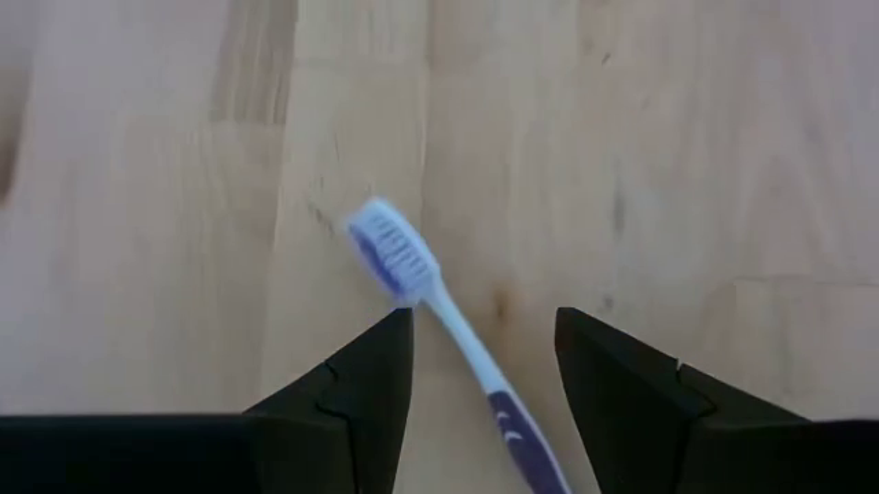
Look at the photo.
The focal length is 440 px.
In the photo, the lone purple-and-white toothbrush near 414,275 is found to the left of the gripper.
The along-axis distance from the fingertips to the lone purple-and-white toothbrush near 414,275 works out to 1.1 inches.
